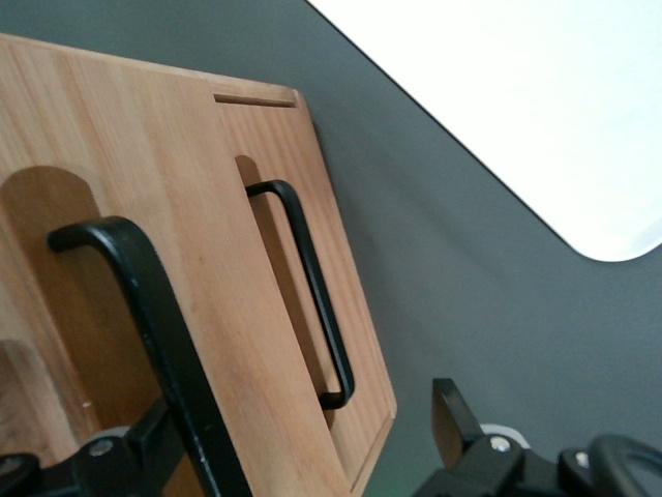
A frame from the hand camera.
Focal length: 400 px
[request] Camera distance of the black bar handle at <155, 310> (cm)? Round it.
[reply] Estimated at 12 centimetres.
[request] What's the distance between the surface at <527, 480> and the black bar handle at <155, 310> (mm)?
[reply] 107 millimetres
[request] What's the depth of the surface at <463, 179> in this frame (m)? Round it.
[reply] Its depth is about 0.34 metres.
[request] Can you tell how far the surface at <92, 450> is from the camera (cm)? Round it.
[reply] Maybe 9 centimetres.
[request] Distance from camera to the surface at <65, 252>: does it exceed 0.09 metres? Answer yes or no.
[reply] yes
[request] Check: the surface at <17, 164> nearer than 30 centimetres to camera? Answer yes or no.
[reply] yes
